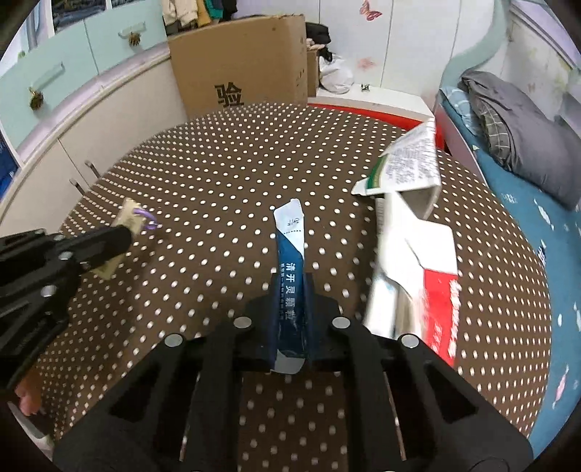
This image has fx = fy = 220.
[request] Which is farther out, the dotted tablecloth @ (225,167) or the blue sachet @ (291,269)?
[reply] That's the dotted tablecloth.
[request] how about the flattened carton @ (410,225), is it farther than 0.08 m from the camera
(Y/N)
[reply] Y.
